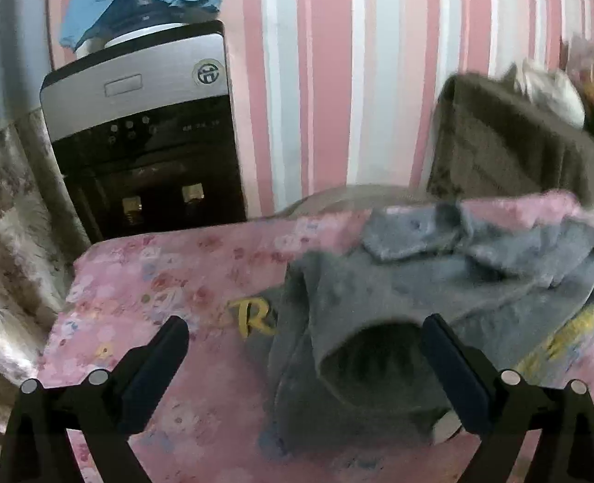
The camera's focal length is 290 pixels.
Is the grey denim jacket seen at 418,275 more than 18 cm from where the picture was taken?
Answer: Yes.
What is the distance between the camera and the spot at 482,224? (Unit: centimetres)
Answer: 34.3 cm.
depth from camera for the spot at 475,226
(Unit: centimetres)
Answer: 33.6 cm.
